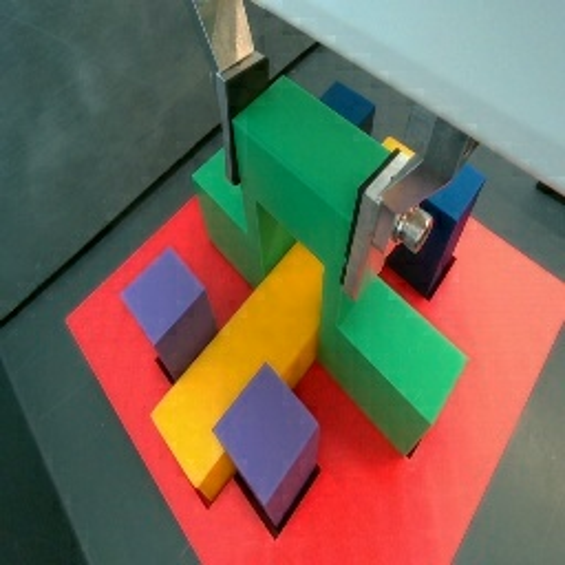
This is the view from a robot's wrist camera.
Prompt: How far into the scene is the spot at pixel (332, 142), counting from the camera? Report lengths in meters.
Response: 0.134 meters, roughly.

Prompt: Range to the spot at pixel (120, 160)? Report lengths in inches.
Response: Roughly 12.8 inches.

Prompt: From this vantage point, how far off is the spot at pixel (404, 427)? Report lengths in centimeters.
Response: Approximately 16.0 centimeters.

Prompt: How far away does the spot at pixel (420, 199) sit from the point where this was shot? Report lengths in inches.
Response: It's about 3.9 inches away.

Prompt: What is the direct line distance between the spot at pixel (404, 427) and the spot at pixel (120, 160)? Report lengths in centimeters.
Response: Estimated: 29.9 centimeters.

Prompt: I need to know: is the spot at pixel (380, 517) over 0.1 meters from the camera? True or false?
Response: True.

